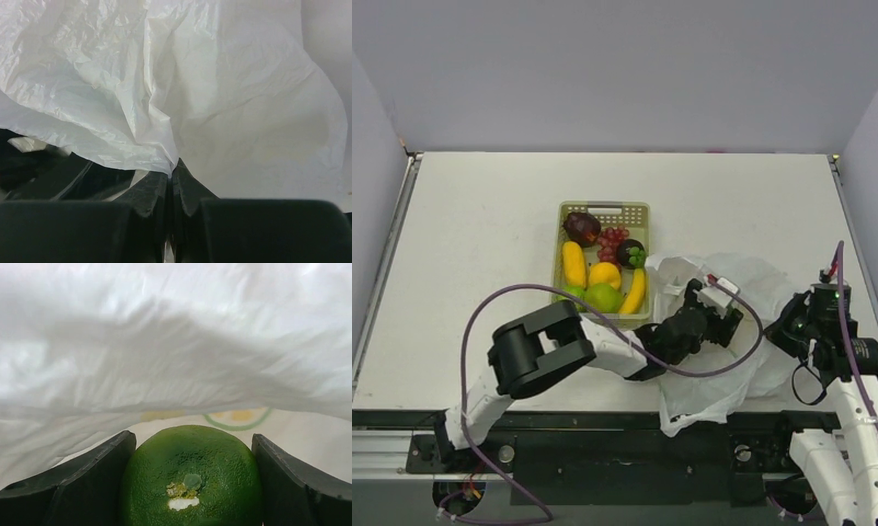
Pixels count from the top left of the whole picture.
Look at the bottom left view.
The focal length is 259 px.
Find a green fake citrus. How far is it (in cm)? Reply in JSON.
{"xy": [191, 489], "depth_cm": 10.3}
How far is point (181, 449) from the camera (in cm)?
11.3
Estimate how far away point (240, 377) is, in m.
0.240
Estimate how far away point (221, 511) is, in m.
0.100
